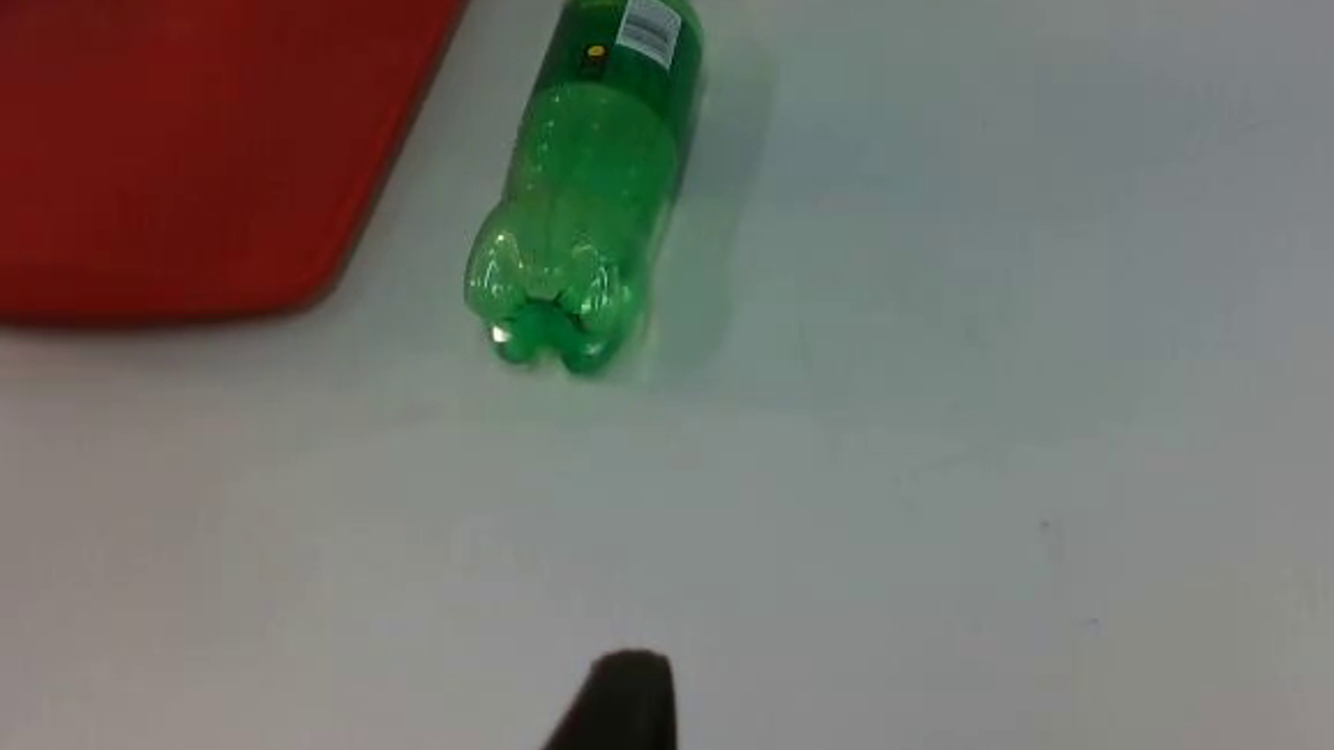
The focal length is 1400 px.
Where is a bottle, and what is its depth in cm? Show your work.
Location: (561, 252)
Endpoints: (523, 118), (682, 158)
Span in the image = sqrt((682 - 523)^2 + (158 - 118)^2) = 164 px
Actual span ≈ 6.2 cm
Distance = focal length * actual span / span in the image = 1400 * 6.2 / 164 = 52.9 cm
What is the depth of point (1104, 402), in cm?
49.2
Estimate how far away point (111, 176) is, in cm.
58.2
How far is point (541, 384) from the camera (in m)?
0.506
